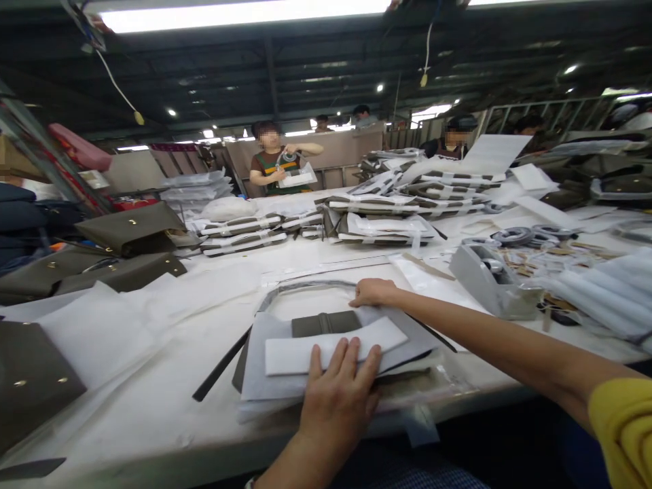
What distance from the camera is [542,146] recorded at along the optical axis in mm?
2431

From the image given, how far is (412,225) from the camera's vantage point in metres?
0.733

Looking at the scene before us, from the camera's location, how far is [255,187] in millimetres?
2445

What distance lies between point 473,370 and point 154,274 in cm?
79.1

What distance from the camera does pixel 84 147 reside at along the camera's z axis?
0.968 m

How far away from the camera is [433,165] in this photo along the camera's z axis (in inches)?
44.99

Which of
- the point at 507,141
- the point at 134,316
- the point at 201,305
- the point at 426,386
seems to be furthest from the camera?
the point at 507,141

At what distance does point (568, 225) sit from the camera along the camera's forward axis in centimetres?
76.5

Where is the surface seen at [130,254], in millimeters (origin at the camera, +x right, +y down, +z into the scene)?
(-756, 50, 763)

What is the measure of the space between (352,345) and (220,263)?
589mm

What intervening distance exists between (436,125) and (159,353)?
12.380 ft

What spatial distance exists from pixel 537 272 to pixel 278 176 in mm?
1509

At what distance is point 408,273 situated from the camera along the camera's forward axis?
575 mm

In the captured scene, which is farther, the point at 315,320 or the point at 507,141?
the point at 507,141

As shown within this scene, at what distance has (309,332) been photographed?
0.384 m

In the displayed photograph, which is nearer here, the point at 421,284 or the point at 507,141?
the point at 421,284

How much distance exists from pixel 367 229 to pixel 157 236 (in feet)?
2.716

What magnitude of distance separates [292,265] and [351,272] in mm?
195

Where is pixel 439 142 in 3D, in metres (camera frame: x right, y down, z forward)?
(0.959, -1.142, 1.860)

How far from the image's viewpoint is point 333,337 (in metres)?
0.358

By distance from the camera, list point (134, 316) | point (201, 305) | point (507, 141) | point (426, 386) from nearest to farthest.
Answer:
point (426, 386) < point (134, 316) < point (201, 305) < point (507, 141)

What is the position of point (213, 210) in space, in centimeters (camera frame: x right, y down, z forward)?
(-60.0, -24.0, 108.3)

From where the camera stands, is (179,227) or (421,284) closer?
(421,284)
